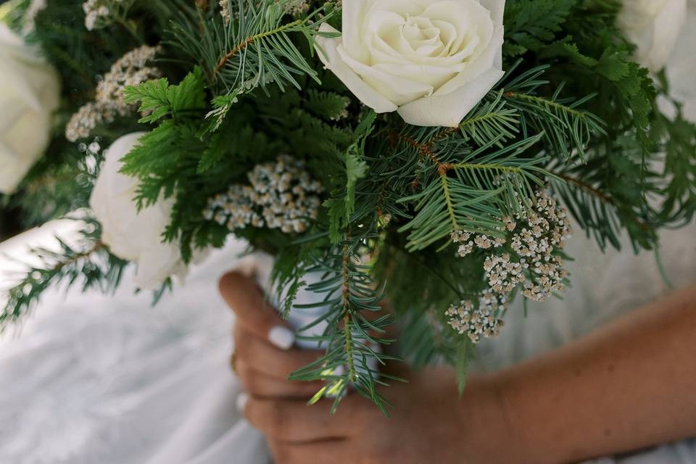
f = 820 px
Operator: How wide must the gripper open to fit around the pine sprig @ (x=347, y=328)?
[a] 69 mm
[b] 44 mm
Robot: b
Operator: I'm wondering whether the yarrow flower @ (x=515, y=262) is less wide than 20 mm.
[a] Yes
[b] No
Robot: b
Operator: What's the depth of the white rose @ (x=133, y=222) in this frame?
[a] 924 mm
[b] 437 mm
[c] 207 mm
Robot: b
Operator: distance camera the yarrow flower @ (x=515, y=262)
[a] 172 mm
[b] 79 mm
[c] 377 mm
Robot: c
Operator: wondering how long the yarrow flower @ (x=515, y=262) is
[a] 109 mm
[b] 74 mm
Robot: b
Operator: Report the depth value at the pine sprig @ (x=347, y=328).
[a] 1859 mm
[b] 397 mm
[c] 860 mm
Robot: b
